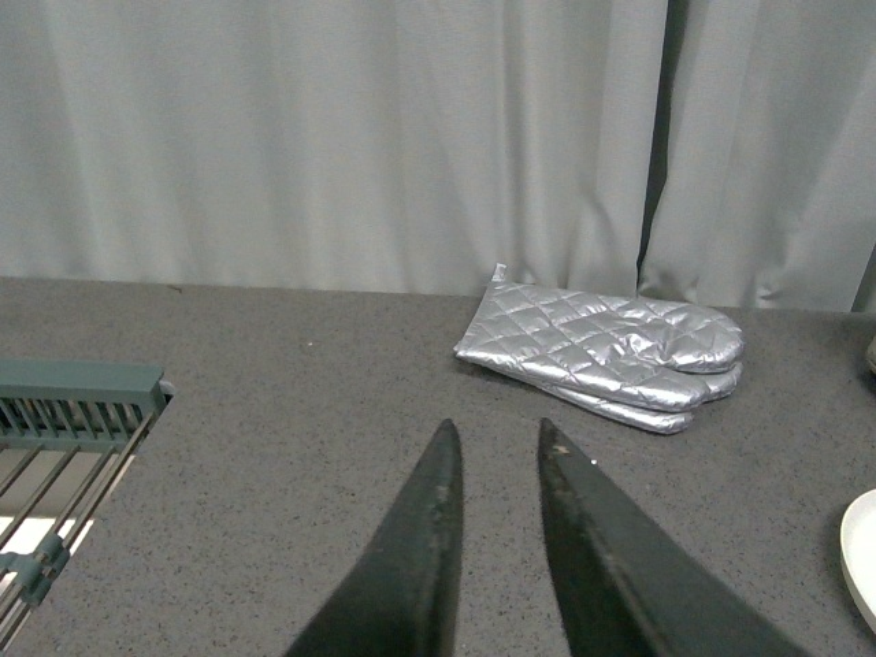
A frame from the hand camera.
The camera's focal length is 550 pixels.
**Question:** Work out how far left or right the plate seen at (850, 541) is from the claw.
**Answer:** 0.278 metres right

**Question:** If the hand keeps moving straight where it points, how far until the fingertips are level with the plate?
**Answer:** 0.176 metres

